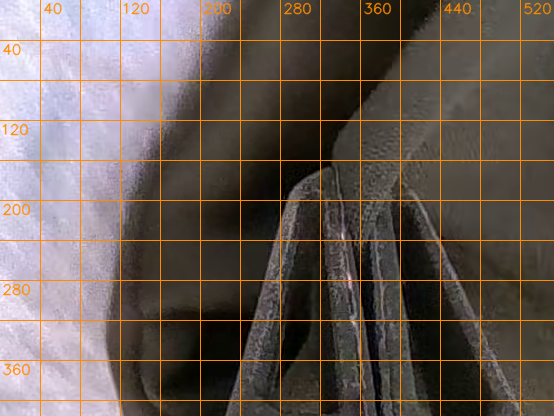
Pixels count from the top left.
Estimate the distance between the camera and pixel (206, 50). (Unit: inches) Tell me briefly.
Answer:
About 7.6 inches from the camera.
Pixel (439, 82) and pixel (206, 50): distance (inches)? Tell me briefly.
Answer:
Straight line: 2.7 inches.
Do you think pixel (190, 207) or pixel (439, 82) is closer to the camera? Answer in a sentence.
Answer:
Pixel (439, 82) is nearer the lens.
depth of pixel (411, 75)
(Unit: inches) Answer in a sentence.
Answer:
That's 6.1 inches.
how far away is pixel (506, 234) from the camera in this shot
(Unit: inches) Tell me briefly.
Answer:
Roughly 7.1 inches.
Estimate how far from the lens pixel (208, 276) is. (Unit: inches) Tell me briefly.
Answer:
About 7.5 inches from the camera.
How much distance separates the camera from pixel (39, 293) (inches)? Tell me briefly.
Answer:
Depth: 7.8 inches.
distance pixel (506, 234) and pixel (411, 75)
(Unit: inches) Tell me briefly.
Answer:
About 2.0 inches, straight-line.
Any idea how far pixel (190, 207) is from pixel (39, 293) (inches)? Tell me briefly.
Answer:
~1.9 inches
